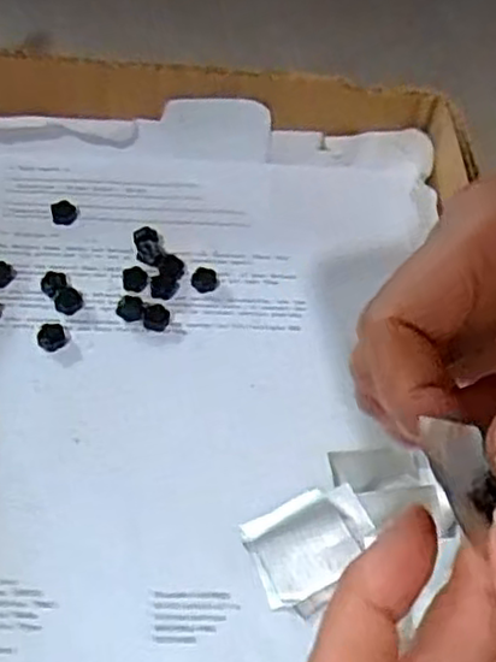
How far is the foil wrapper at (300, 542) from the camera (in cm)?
30.0
